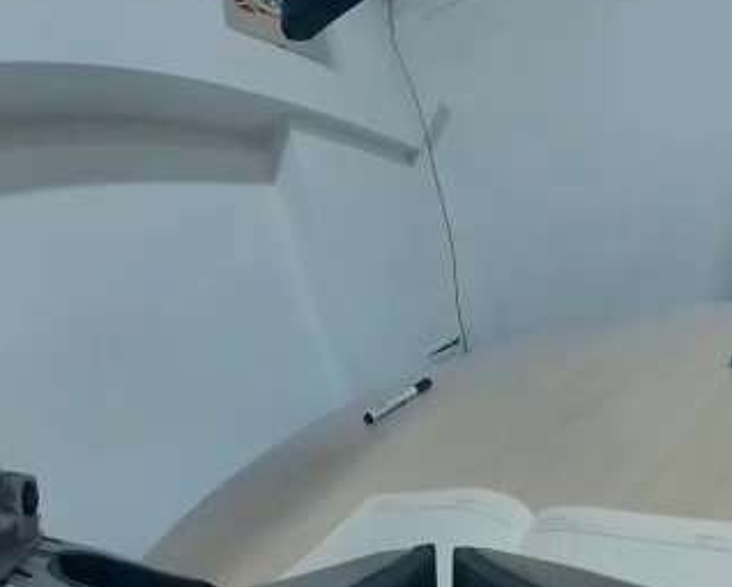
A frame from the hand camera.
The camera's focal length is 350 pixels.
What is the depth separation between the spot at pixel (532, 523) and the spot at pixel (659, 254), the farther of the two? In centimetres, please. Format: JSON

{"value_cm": 86.6}

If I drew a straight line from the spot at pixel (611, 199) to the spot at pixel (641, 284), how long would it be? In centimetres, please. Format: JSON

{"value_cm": 35.0}

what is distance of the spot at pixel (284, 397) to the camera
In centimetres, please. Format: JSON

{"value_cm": 87.1}

